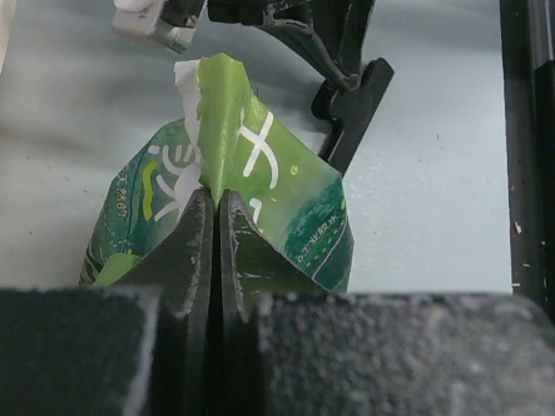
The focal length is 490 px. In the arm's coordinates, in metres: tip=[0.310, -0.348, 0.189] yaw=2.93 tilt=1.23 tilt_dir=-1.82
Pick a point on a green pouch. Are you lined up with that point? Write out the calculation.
Green pouch: pixel (231, 144)
Going straight down, the gripper lands at: (191, 256)
Error right in the picture ≈ 0.005 m
Error up in the picture ≈ 0.018 m
Picture right, in the arm's axes = (cos(yaw), sin(yaw)) = (cos(2.93), sin(2.93)) = (-0.978, 0.210)
Picture up, in the arm's axes = (-sin(yaw), cos(yaw)) = (-0.210, -0.978)
Move = error right · picture right + error up · picture up = 0.005 · (-0.978, 0.210) + 0.018 · (-0.210, -0.978) = (-0.009, -0.017) m
New position = tip + move = (0.310, -0.348) + (-0.009, -0.017) = (0.301, -0.365) m
Length of the move = √((-0.009)² + (-0.017)²) = 0.019 m
Lined up (within 0.02 m)? 0.019 < 0.02, so yes
